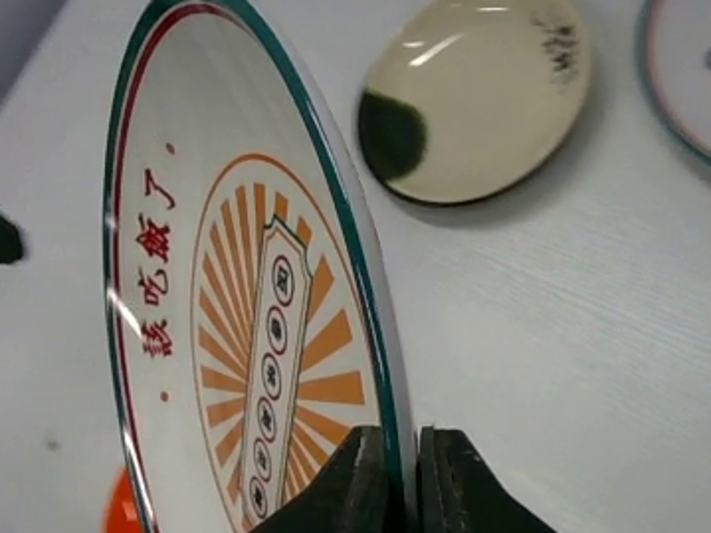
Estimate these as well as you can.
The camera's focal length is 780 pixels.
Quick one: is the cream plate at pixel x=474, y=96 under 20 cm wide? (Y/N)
Y.

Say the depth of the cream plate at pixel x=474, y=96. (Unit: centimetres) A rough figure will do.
Close to 49 cm.

